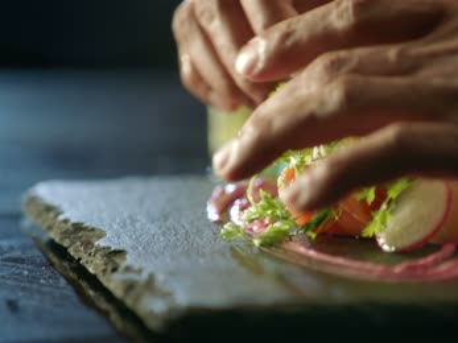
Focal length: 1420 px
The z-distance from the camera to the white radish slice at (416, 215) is twenty-one inches.
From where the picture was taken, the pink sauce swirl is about nineteen inches away.
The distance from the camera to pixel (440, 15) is twenty inches.
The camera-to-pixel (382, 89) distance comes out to nineteen inches.
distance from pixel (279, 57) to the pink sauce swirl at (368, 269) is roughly three inches
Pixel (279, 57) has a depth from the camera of twenty inches.
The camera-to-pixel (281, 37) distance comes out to twenty inches.
